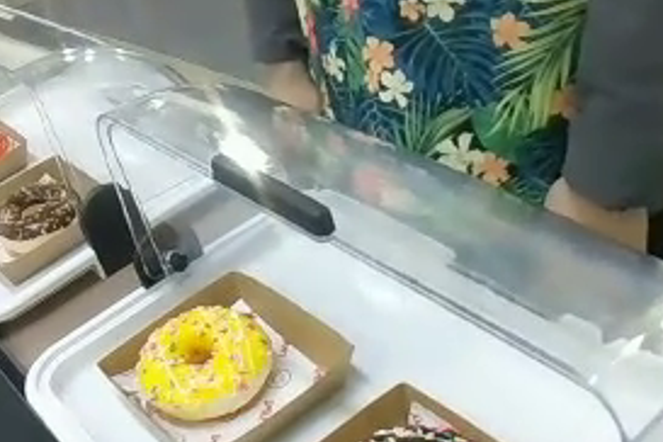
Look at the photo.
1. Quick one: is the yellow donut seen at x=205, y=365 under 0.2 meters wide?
Yes.
